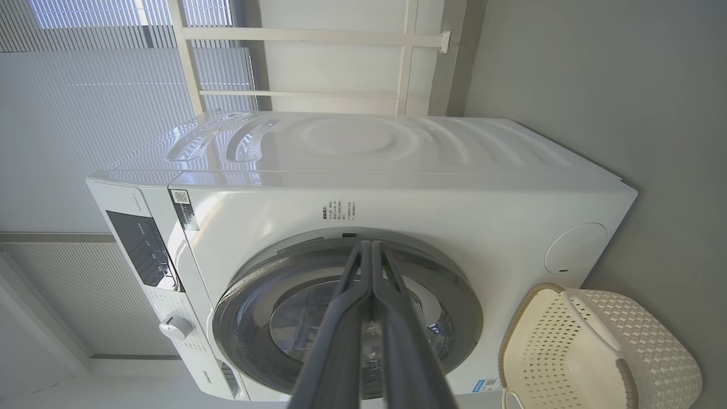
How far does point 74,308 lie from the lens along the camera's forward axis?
62.16 inches

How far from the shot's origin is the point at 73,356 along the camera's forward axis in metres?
1.670

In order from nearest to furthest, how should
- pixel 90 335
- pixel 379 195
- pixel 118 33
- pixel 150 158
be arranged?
pixel 379 195 → pixel 150 158 → pixel 118 33 → pixel 90 335

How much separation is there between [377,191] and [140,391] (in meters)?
2.340

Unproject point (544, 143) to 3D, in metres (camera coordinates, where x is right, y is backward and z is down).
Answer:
(0.367, -0.553, -0.115)

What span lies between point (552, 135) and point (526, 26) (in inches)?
11.52

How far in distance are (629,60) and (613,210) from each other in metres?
0.232

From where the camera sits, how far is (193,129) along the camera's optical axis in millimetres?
543

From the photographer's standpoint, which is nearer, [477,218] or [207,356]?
[477,218]

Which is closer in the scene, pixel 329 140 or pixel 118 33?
pixel 329 140

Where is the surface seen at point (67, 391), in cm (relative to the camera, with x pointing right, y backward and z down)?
(-192.5, -166.4, 124.6)

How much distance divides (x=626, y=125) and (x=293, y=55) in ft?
3.205

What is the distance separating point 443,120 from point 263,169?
44.8cm

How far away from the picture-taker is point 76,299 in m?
1.543

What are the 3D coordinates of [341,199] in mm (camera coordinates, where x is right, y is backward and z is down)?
(-29, -369, -2)

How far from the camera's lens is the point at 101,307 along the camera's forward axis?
1583mm

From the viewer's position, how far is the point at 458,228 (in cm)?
39.9

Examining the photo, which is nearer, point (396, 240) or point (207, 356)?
point (396, 240)

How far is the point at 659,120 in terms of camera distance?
0.363 meters

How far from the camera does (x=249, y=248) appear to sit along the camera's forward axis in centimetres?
40.9

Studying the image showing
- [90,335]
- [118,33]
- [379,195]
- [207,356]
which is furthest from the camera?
[90,335]

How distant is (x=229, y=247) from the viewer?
40.7 centimetres

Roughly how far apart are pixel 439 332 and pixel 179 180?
1.548 ft
